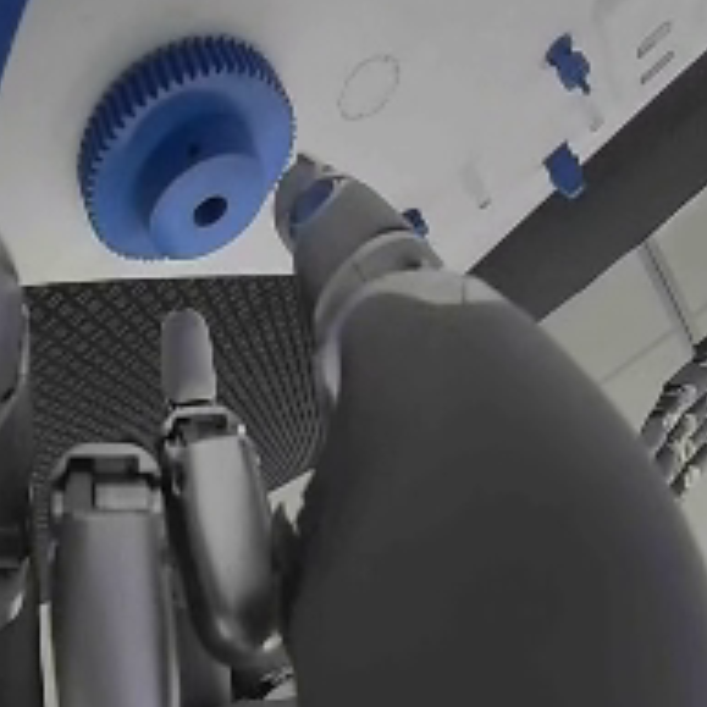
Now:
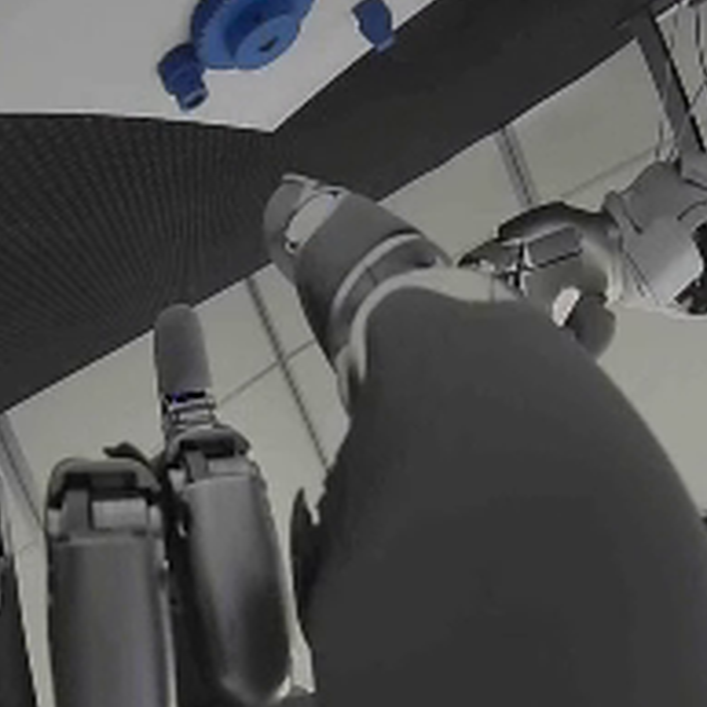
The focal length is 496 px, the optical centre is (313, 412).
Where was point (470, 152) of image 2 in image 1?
[615, 269]
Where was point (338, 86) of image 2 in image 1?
[520, 227]
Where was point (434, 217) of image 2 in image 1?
[582, 336]
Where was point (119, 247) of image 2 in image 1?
[311, 393]
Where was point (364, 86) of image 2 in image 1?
[539, 226]
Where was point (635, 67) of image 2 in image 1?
out of view
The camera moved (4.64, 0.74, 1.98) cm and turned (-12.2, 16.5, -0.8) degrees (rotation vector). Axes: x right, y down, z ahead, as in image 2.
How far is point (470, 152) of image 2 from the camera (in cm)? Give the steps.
Same point in image 1: (615, 269)
Lens distortion: too large to triangulate
Depth by eye ≈ 135.5 cm
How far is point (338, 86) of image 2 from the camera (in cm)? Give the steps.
Same point in image 1: (520, 227)
Lens distortion: too large to triangulate
Depth by eye ≈ 39.0 cm
